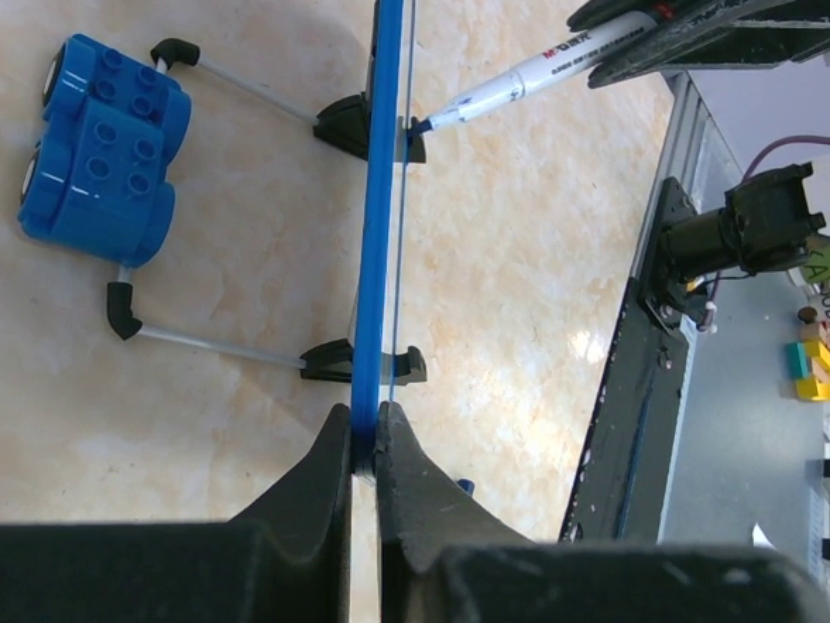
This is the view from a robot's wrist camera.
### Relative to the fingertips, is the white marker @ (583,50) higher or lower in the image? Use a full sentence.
The white marker @ (583,50) is higher in the image.

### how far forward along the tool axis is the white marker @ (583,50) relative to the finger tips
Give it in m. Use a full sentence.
Looking down the gripper's axis, the fingertips are behind the white marker @ (583,50) by 0.097 metres.

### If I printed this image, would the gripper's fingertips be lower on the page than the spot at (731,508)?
No.

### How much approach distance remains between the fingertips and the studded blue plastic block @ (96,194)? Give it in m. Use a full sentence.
The studded blue plastic block @ (96,194) lies ahead of the gripper tips, along the gripper axis, by 0.113 metres.

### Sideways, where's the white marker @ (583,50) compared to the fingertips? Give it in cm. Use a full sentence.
The left/right displacement of the white marker @ (583,50) relative to the tool tip is 6.3 centimetres right.

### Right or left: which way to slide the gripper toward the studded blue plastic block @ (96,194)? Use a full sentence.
Relative to the end effector, the studded blue plastic block @ (96,194) falls on the left.

